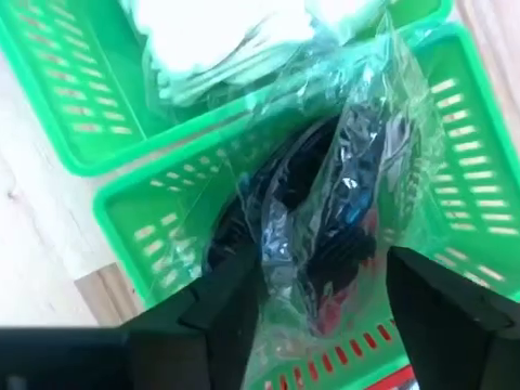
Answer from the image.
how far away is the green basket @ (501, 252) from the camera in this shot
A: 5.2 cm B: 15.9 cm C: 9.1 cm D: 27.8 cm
B: 15.9 cm
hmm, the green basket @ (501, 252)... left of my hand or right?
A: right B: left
A: right
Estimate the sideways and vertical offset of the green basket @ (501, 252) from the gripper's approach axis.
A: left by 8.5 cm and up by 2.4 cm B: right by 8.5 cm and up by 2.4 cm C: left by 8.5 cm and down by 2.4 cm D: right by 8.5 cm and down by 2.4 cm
D: right by 8.5 cm and down by 2.4 cm
